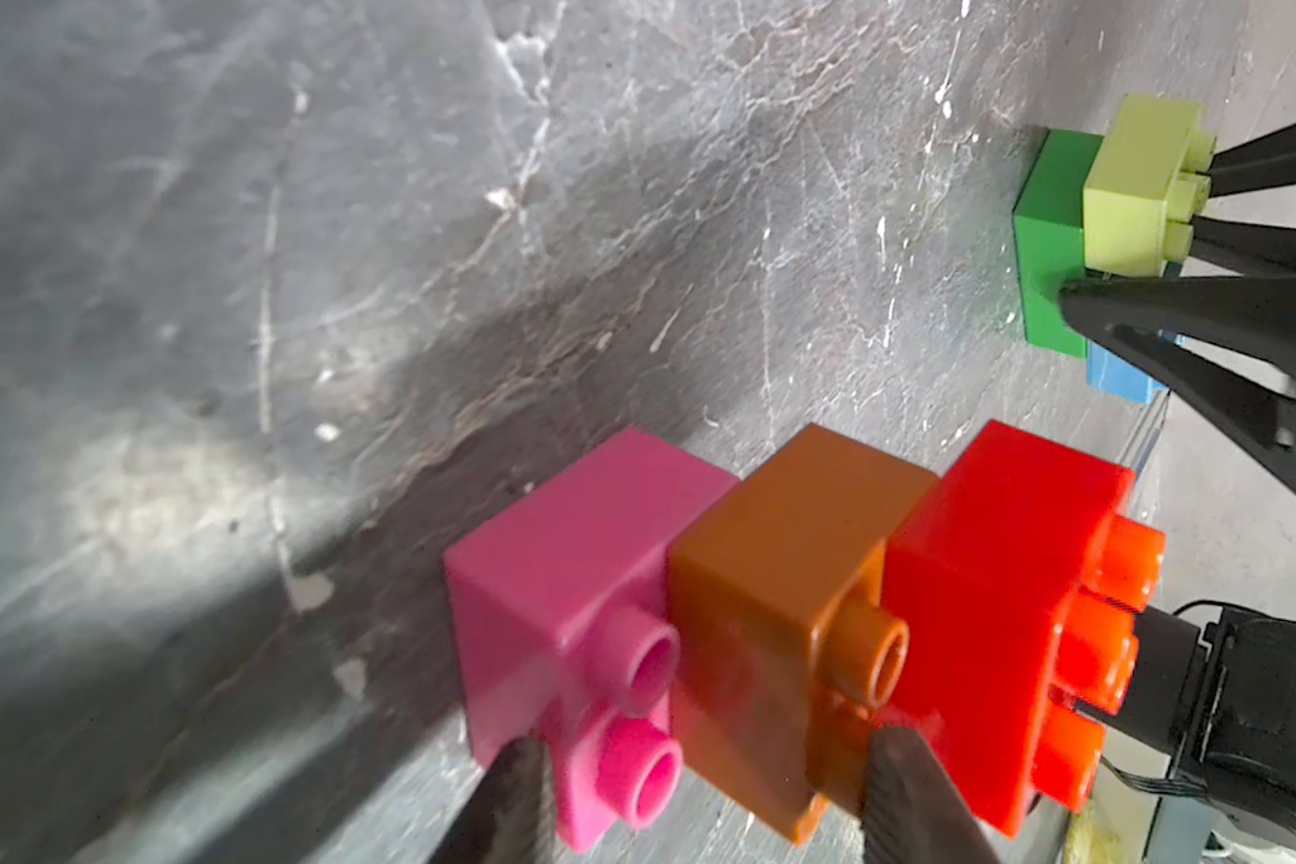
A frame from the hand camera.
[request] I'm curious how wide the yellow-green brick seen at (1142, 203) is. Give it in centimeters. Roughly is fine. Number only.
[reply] 3
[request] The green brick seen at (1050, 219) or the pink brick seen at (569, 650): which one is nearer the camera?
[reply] pink brick
